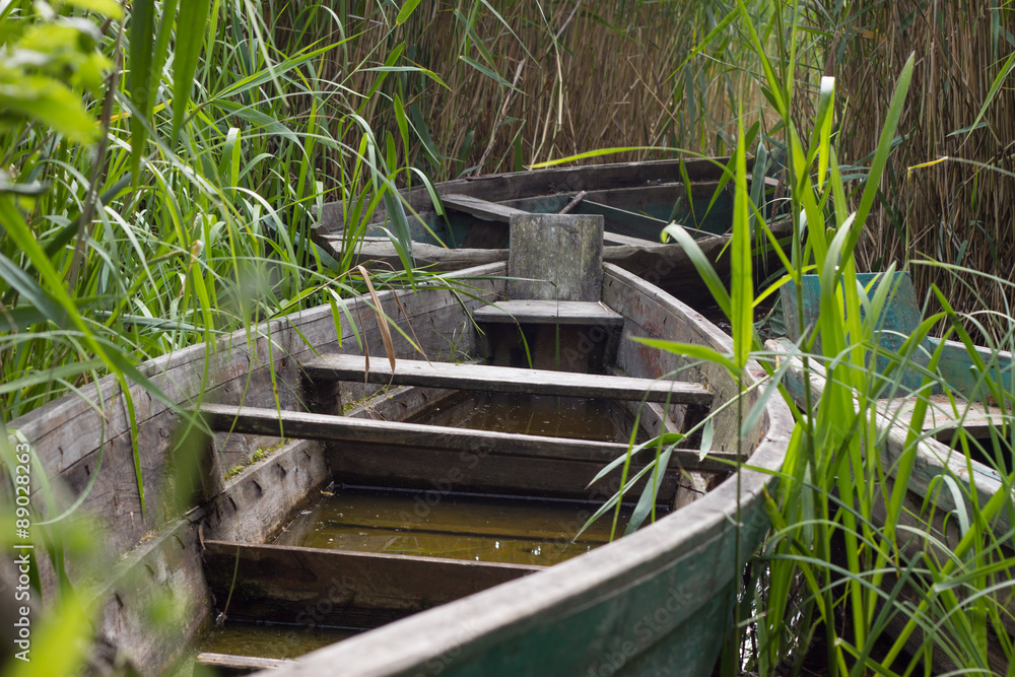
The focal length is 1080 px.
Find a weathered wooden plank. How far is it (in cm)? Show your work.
Pixel: (426, 436)
Endpoints: (203, 412), (727, 465)
Apparent span = √((727 − 203)² + (465 − 412)²) = 527 px
True span ≈ 100.5 cm
Distance = focal length × true span / apparent span = 1080 × 100.5 / 527 = 206.0 cm
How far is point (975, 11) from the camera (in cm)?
288.2
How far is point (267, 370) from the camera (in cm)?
237.5
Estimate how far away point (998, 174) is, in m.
2.866
